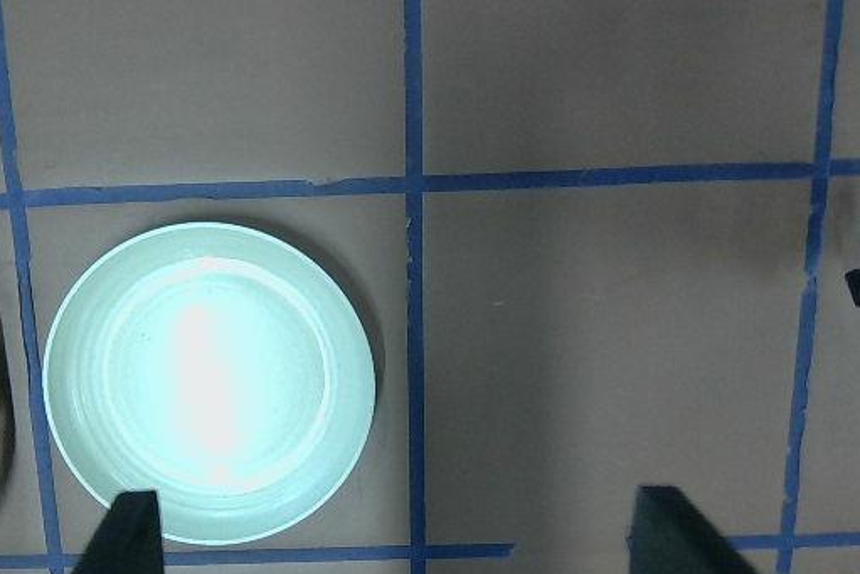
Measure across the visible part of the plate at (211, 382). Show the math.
True size ≈ 19.6 cm
Opposite edges: (63, 304), (357, 458)
Apparent size = sqrt((357 - 63)^2 + (458 - 304)^2) = 332 px
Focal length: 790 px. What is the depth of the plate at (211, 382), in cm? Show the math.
Distance from the camera = focal length * true size / apparent size = 790 * 19.6 / 332 = 46.6 cm
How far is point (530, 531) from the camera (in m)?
0.510
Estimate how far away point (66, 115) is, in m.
0.459
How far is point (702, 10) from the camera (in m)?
0.444
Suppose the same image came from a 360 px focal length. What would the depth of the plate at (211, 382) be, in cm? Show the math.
Distance from the camera = focal length * true size / apparent size = 360 * 19.6 / 332 = 21.3 cm
